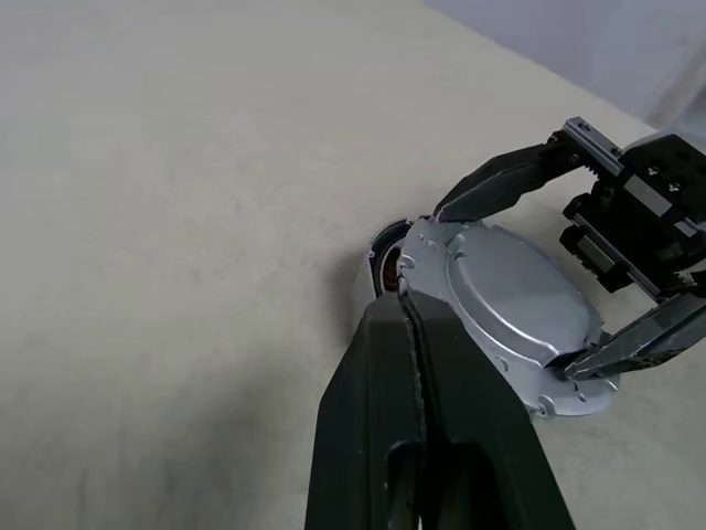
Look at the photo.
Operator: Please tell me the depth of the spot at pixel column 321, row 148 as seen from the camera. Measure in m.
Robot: Close to 0.286m.
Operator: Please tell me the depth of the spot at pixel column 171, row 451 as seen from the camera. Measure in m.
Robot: Close to 0.131m.
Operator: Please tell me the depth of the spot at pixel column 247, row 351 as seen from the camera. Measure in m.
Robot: Close to 0.164m.
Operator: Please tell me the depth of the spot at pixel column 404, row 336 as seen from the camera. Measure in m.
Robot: Close to 0.073m.
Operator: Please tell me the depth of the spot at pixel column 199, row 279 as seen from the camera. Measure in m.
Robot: Close to 0.181m.
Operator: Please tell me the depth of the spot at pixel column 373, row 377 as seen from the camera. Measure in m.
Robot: Close to 0.064m.
